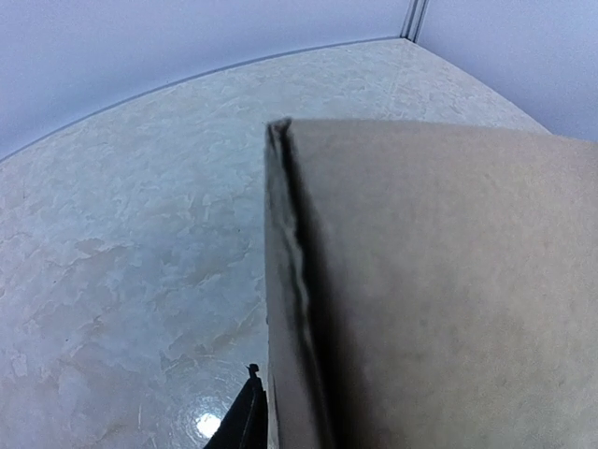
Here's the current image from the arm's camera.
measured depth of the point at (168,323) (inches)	8.0
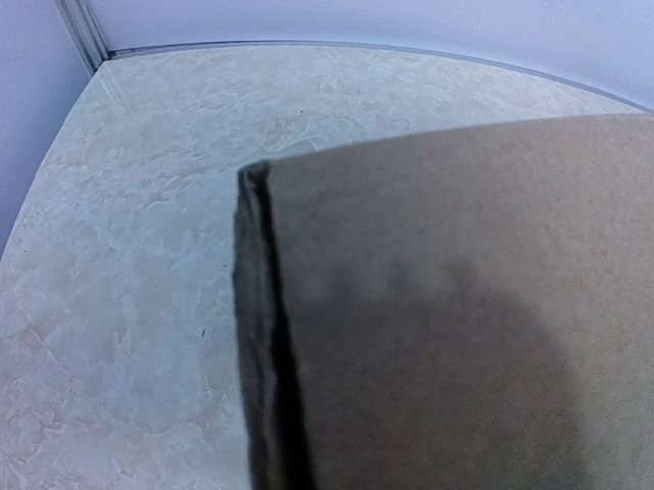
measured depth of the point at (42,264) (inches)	11.2
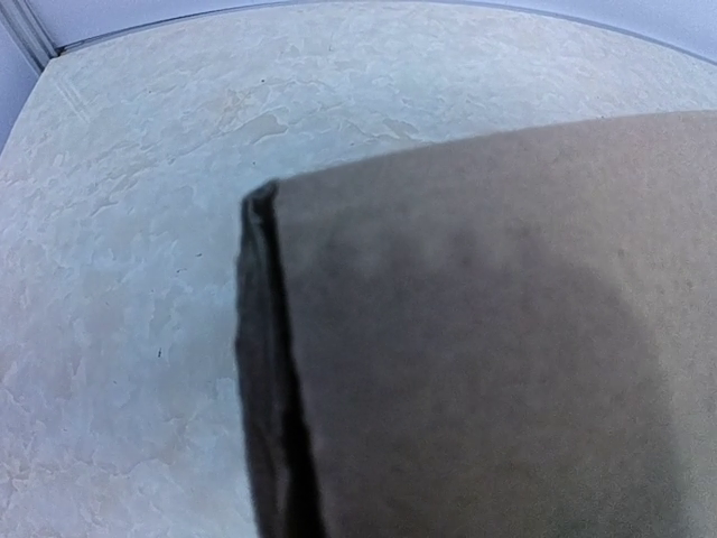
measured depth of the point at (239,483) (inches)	8.2
